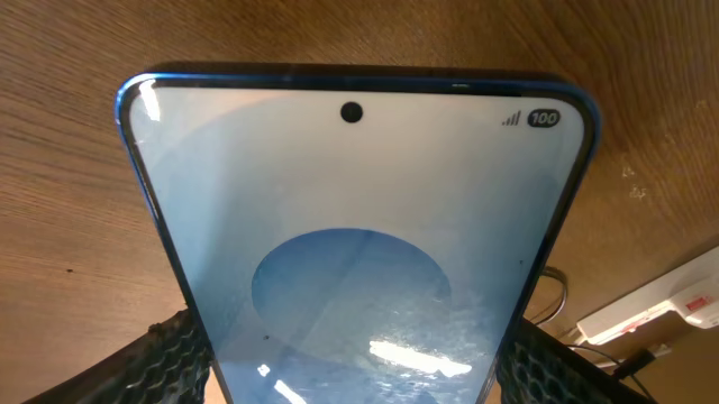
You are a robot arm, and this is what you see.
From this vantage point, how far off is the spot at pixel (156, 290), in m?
Looks like 0.22 meters.
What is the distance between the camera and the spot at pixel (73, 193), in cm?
16 centimeters.
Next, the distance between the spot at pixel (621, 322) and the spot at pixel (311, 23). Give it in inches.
Approximately 20 inches.
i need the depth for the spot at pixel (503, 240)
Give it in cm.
7 centimeters, roughly.
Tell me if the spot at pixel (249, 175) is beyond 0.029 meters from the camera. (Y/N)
Y
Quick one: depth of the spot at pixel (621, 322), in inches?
The camera is 17 inches from the spot at pixel (621, 322).
